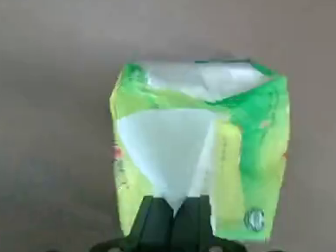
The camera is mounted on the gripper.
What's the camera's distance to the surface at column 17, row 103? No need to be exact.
Around 10 inches.
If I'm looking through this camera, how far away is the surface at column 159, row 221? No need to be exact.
Around 5 inches.
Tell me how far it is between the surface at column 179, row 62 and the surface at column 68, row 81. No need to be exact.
Around 3 inches.
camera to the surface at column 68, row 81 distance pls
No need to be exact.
Around 10 inches.
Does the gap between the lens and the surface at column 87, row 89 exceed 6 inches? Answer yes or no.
Yes.
